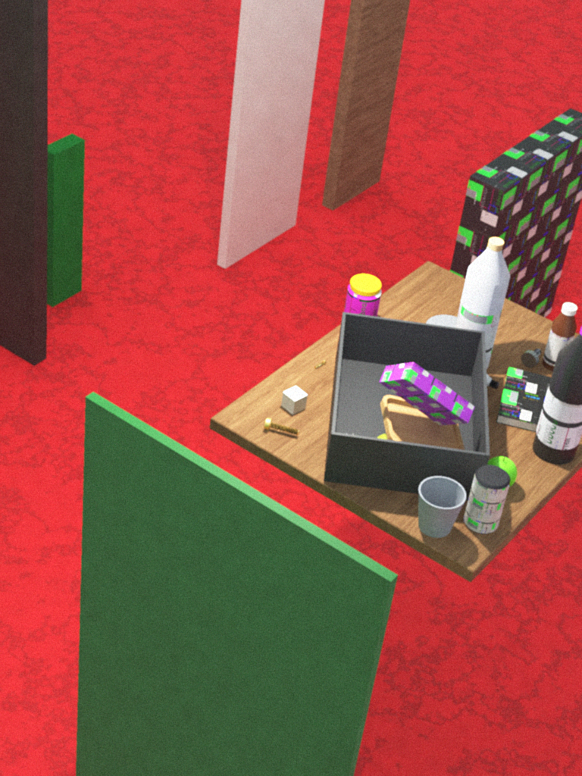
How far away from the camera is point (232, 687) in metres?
2.632

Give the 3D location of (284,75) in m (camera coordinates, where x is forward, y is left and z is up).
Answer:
(4.688, 0.021, 1.015)

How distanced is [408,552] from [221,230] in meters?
1.446

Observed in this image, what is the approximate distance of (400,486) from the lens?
2774 mm

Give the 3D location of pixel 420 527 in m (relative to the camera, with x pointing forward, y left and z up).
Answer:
(2.698, -0.243, -0.261)

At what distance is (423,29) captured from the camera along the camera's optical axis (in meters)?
6.658

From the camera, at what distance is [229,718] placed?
2.683 metres

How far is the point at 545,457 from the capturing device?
2894 millimetres

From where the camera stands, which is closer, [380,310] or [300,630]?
[300,630]

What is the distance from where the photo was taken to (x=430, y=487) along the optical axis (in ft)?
8.865

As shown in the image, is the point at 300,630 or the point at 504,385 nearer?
the point at 300,630

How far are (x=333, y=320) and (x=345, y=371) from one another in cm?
173.4

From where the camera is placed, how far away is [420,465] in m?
2.737

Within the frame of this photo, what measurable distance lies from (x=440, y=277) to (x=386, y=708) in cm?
105.9

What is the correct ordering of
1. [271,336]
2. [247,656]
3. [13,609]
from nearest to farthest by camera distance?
[247,656], [13,609], [271,336]

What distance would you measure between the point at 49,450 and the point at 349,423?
4.786 ft

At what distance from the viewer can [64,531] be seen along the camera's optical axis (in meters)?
3.883
